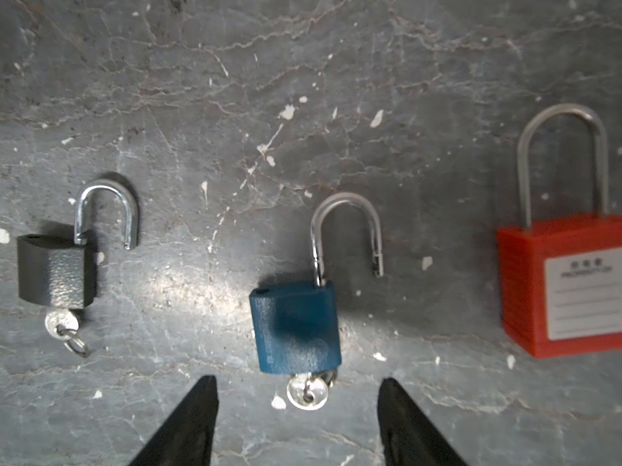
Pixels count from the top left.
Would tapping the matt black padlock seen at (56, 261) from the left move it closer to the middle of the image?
yes
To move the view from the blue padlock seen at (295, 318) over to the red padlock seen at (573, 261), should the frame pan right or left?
right
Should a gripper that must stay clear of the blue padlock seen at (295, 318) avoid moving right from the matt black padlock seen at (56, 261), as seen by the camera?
yes
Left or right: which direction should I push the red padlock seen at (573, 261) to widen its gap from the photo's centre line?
right
